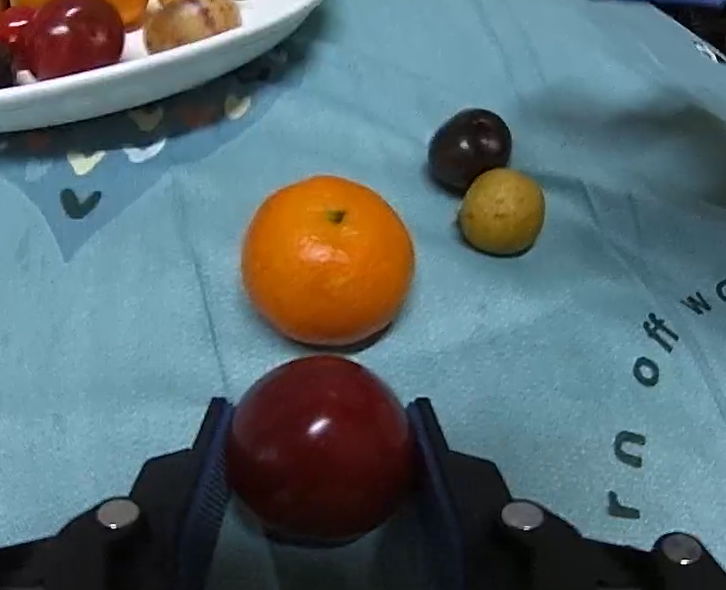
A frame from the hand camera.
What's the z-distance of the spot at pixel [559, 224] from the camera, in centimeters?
About 18.1 centimeters

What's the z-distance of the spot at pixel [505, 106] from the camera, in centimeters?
About 21.7 centimeters

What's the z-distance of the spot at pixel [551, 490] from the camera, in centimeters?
About 12.0 centimeters

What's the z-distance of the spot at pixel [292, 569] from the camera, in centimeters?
About 10.7 centimeters

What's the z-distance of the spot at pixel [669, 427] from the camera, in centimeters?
About 13.1 centimeters

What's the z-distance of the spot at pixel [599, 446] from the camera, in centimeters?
About 12.7 centimeters

